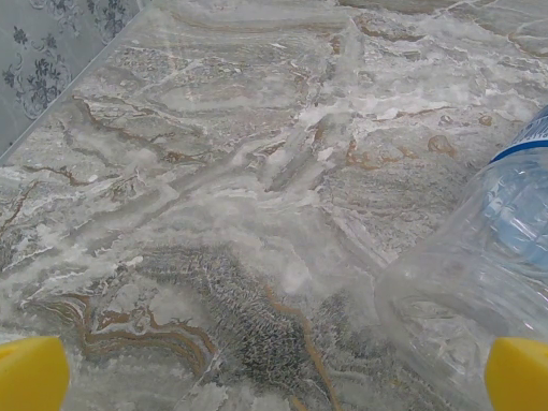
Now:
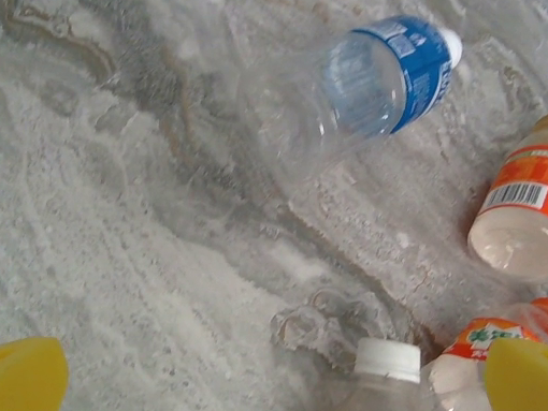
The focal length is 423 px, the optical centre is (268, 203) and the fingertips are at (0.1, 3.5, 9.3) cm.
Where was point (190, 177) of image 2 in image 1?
out of view
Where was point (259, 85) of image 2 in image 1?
[407, 286]
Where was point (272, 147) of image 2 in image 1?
[473, 373]
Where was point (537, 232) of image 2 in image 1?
out of view
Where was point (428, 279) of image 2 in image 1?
out of view
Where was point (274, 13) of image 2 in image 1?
[383, 178]
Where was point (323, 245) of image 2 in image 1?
out of view
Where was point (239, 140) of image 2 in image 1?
[412, 378]
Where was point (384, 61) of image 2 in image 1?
out of view
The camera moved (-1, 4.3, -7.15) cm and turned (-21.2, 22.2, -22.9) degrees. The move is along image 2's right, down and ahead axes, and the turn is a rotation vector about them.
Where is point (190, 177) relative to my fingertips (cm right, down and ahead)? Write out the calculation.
In image 1: out of view, so can't triangulate
Depth by eye: about 22.1 cm
Right of the camera = (x - centre x) * depth / focal length = (190 - 268) * 22.1 / 423 = -4.1 cm
Down from the camera = (y - centre y) * depth / focal length = (177 - 203) * 22.1 / 423 = -1.4 cm
Offset = (right, down, depth) - fingertips = (-4.1, -1.4, 22.1) - (0.1, 3.5, 9.3) = (-4.2, -4.9, 12.8) cm
Is that point where the fingertips would close? no
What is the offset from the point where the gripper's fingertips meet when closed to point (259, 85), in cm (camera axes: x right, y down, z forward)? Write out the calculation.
In image 1: (407, 286)
Lens distortion: small
Without the rotation = (407, 286) rotated by (21.2, -22.2, 22.9) degrees = (230, 143)
Disparity in y = 143 - 85 = 58 px
Pixels from centre = 143 - 203 = -60 px
Depth = (focal length * move down - pixels from centre * move ahead) / disparity = (423 * 4.3 - (-60) * (-7.15)) / 58 = (1818.9 - 429) / 58 = 1389.9 / 58 = 24.0 cm
Right of the camera = (x - centre x) * depth / focal length = (259 - 268) * 24.0 / 423 = -0.5 cm
Down from the camera = (y - centre y) * depth / focal length = (85 - 203) * 24.0 / 423 = -6.7 cm
Offset = (right, down, depth) - fingertips = (-0.5, -6.7, 24.0) - (0.1, 3.5, 9.3) = (-0.6, -10.2, 14.7) cm
Is that point where the fingertips would close? no
